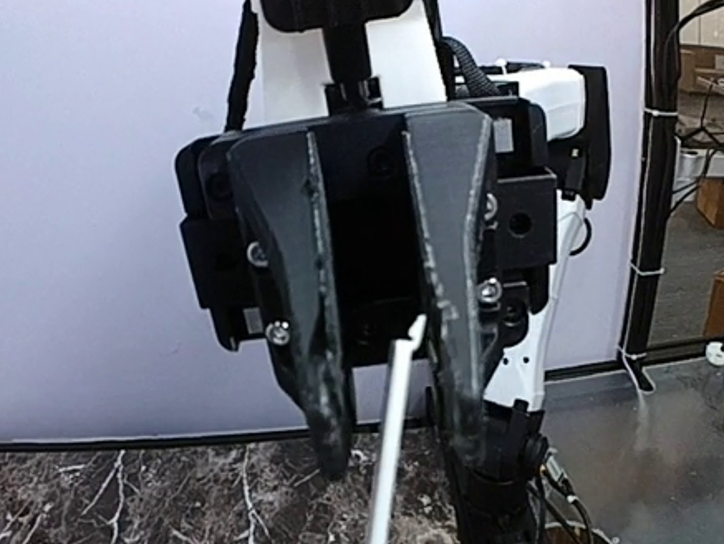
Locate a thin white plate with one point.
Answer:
[390, 490]

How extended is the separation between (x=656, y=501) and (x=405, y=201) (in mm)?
550

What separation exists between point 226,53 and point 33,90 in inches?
9.09

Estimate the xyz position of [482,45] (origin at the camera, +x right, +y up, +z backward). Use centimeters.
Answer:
(13.0, 24.4, -57.1)

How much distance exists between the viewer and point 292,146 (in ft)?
0.417

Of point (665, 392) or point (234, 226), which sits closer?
point (234, 226)

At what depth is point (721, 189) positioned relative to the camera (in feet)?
9.900

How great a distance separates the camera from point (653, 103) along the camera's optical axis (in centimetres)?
58.2

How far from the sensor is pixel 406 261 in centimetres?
15.4

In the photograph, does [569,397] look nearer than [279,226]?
No

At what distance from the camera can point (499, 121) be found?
0.152 meters

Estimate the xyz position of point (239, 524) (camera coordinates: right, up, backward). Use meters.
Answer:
(-0.132, -0.270, -0.560)

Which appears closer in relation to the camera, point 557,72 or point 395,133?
point 395,133

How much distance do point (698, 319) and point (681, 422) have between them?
188.8 centimetres

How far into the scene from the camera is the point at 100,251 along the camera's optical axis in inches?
25.33

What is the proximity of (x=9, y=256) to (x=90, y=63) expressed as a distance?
0.276 m

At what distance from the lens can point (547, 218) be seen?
0.515 feet

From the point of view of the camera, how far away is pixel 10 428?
75.9cm
